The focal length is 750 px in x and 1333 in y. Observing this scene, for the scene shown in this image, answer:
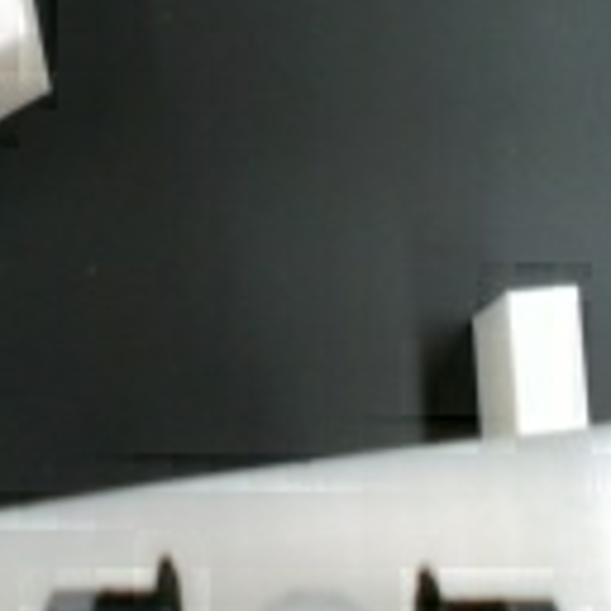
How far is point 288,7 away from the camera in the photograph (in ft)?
0.824

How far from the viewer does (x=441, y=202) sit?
0.250m

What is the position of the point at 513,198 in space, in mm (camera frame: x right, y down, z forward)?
(68, -20, 253)

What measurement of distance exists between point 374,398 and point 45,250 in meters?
0.108

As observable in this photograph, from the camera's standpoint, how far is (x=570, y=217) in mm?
254

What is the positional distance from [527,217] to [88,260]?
0.143 metres

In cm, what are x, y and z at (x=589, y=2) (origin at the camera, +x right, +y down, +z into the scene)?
(9.6, -5.8, 26.2)

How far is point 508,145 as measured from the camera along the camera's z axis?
0.254 m

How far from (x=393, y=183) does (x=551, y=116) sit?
0.180ft

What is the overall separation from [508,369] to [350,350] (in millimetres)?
48

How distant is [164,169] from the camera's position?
241 millimetres

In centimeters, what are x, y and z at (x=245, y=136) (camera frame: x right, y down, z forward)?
(-2.0, -3.1, 24.5)

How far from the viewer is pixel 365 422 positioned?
0.241m

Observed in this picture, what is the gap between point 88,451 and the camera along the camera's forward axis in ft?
0.757

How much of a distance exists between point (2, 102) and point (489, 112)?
158 millimetres

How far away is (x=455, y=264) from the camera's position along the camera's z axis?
0.249 metres

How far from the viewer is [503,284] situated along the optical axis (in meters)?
0.250

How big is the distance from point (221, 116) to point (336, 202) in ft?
0.134
